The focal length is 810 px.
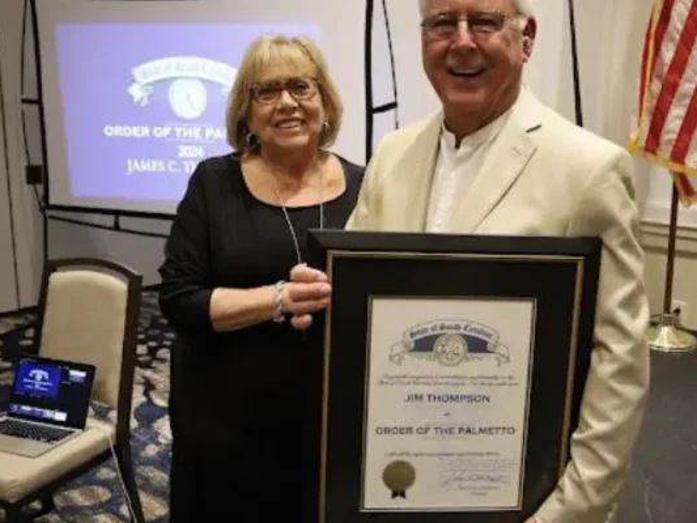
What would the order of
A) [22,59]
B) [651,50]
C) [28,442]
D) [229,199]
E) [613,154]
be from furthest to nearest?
[22,59] → [651,50] → [28,442] → [229,199] → [613,154]

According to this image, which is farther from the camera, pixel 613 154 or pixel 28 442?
pixel 28 442

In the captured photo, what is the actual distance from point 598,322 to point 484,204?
7.9 inches

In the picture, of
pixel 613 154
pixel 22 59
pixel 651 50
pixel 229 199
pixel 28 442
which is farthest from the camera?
pixel 22 59

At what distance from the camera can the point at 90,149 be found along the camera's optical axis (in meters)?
4.49

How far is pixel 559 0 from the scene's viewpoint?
3.74 meters

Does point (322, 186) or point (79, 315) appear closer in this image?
point (322, 186)

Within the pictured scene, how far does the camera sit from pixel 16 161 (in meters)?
4.87

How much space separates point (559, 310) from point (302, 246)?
2.41ft

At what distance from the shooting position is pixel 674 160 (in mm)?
3668

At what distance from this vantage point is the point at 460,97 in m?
1.00

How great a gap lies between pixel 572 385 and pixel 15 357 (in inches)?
150

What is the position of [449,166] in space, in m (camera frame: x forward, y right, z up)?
(1.12, 0.14, 0.13)

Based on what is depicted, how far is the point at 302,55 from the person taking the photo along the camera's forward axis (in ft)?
5.33

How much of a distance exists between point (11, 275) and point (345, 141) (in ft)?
8.45

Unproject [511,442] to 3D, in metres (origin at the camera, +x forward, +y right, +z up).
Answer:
(0.99, 0.20, -0.22)

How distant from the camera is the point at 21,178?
490 cm

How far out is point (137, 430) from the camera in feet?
11.0

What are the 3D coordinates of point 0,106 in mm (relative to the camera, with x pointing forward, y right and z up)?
(4764, -2042, 910)

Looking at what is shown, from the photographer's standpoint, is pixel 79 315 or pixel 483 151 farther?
pixel 79 315

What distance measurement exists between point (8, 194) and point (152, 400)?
198 centimetres

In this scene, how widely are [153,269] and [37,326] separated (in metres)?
2.63

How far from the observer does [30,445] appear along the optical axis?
2383 mm
